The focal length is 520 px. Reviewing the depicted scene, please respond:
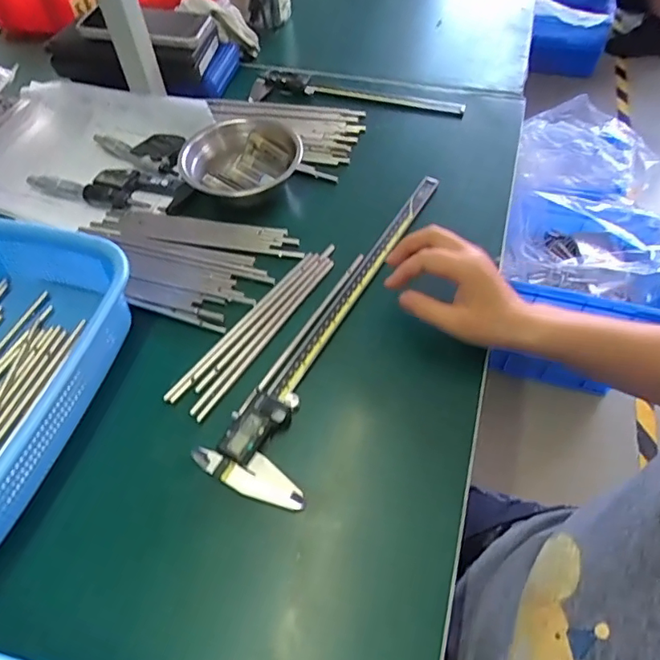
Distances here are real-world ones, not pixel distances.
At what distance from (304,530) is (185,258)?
290 millimetres

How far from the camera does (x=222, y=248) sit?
1.723 ft

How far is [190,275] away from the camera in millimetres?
510

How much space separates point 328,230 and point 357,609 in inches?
16.36

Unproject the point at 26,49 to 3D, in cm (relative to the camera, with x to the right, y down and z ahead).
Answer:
(-45.0, -41.5, 77.0)

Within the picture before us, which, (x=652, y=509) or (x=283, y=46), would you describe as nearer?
(x=652, y=509)

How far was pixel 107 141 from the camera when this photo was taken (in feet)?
1.993

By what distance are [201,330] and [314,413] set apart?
13.5cm

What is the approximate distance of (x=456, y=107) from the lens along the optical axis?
63.5 cm

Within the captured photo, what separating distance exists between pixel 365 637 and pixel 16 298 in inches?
16.47

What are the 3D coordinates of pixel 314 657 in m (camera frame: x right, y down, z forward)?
(-0.010, 0.209, 0.333)

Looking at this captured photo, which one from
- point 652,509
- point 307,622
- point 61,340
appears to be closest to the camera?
point 652,509

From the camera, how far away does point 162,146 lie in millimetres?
582

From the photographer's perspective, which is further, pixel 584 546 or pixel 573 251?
pixel 573 251

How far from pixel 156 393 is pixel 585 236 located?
1.012 m

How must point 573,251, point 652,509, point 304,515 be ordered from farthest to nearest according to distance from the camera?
point 573,251 > point 304,515 > point 652,509

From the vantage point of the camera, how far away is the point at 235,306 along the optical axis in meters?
0.480

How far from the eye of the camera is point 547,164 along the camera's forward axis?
4.510 ft

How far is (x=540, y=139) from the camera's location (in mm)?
1415

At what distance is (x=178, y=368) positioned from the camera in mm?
451

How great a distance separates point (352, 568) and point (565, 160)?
53.00 inches

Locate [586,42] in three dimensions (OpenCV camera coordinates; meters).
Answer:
(0.815, -0.912, 1.653)

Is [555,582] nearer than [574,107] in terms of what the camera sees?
Yes
